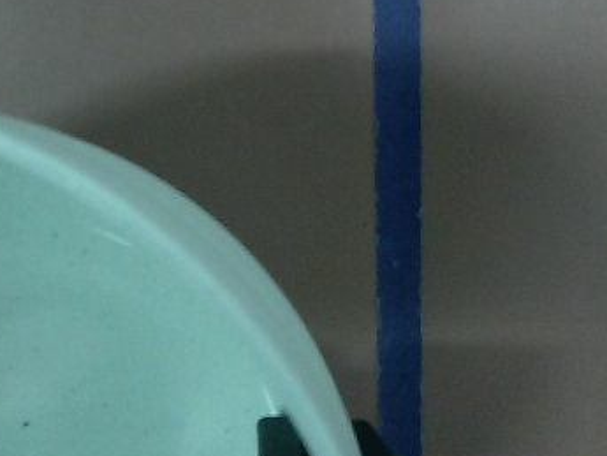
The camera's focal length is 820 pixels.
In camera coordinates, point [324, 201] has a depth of 0.18 meters.
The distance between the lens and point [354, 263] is 0.18 meters.
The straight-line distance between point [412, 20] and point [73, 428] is 0.12 meters.
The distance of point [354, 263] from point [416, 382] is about 0.03 meters.
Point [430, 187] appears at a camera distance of 0.18 meters.
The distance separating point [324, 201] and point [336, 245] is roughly 0.01 meters.
